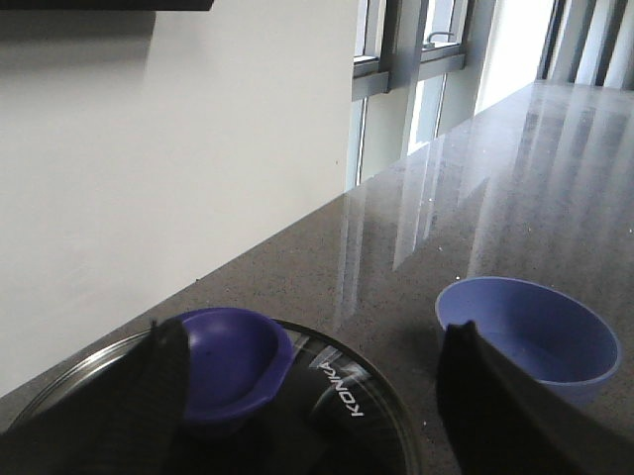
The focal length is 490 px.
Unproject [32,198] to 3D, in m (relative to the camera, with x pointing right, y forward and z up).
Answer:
(-0.223, 0.386, 0.015)

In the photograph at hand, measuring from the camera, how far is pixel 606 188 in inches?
36.80

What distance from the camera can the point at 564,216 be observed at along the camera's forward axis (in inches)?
31.85

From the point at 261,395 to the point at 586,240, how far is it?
0.70m

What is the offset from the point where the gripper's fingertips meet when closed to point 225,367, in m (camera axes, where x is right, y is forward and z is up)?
(-0.035, 0.073, -0.025)

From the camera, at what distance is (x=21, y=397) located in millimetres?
402

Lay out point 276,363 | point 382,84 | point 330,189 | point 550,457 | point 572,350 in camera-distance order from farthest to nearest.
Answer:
1. point 382,84
2. point 330,189
3. point 572,350
4. point 276,363
5. point 550,457

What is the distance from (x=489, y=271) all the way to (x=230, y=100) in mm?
390

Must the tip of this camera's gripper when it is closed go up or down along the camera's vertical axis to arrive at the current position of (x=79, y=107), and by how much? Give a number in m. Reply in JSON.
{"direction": "up", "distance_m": 0.122}

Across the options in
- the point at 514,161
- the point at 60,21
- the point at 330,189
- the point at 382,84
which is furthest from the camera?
the point at 382,84

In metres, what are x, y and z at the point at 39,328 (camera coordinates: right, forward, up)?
(-0.237, 0.419, -0.094)

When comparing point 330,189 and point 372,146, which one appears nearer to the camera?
point 330,189

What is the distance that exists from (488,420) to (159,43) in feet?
1.47

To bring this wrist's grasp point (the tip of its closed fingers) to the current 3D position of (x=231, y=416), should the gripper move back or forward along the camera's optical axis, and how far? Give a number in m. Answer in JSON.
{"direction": "forward", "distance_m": 0.055}

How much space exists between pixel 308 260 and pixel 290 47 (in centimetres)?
27.1

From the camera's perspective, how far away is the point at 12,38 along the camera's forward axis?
34.4 centimetres

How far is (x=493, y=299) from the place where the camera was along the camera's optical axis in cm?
48.6

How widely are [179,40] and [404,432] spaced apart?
0.40 m

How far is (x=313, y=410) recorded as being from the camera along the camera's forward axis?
0.701ft

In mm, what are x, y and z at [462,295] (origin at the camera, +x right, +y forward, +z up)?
(142, 482, -77)

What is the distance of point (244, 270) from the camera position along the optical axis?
0.60 meters

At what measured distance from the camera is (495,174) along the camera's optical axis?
97.9 cm

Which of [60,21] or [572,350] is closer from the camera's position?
[60,21]

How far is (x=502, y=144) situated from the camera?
1181 mm

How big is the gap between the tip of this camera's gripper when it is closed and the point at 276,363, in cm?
7.6

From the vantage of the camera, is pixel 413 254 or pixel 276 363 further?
pixel 413 254

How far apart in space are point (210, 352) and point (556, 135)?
4.336 ft
